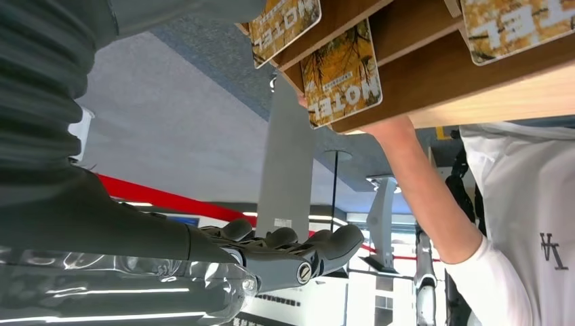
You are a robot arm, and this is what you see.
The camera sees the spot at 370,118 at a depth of 18 cm.
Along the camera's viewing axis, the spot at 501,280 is 53 cm out.
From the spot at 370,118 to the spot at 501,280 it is 53 cm.
